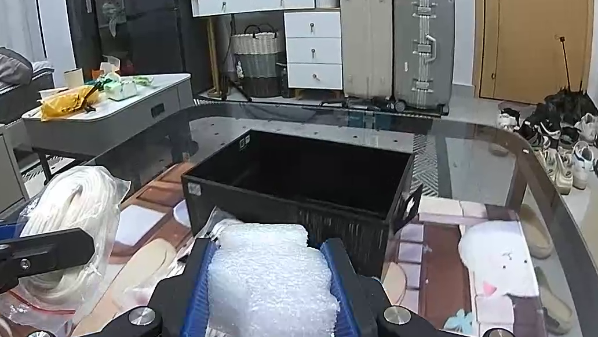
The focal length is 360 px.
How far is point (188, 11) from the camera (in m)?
2.266
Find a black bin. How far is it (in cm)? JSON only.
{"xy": [342, 190], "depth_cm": 34.7}
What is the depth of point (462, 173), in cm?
47.1
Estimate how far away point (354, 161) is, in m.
0.333
